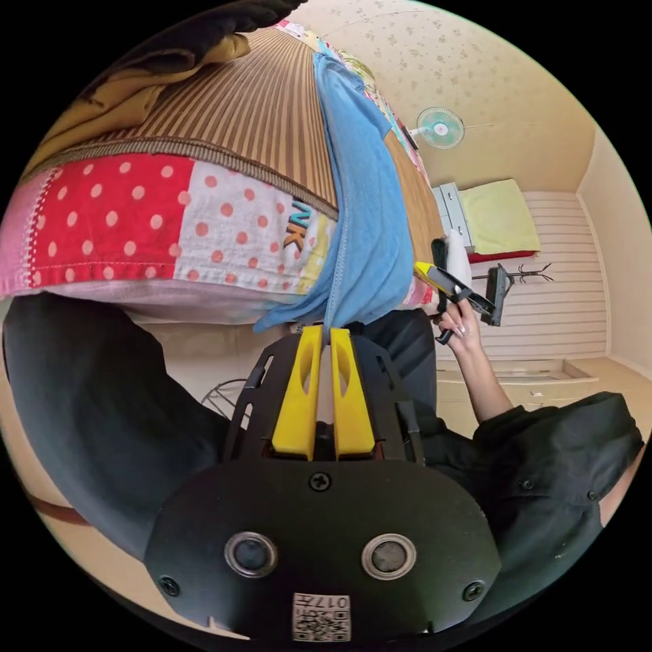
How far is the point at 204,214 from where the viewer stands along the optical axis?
0.543ft

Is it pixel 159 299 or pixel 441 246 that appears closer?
pixel 159 299

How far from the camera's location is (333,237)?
1.090 feet

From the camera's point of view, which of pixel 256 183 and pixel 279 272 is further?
pixel 279 272

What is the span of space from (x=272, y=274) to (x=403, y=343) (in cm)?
63.5

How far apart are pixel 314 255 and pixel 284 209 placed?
0.100 m

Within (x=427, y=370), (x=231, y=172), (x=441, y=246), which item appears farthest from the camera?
(x=441, y=246)

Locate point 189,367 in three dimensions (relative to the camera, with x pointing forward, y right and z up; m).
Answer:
(0.851, -0.752, -0.186)

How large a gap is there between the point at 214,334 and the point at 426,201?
1776 mm

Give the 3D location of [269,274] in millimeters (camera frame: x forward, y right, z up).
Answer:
(278, -92, 90)

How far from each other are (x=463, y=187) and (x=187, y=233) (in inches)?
180.45

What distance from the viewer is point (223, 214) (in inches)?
7.15

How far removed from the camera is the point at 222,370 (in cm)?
99.4

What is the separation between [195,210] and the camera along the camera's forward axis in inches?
6.11

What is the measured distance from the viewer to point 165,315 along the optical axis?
0.275 m

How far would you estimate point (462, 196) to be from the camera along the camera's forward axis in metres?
2.581

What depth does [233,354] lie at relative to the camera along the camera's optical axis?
41.26 inches

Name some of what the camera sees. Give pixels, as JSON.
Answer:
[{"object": "light blue jeans", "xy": [360, 204]}, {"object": "patchwork quilt", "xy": [135, 224]}]
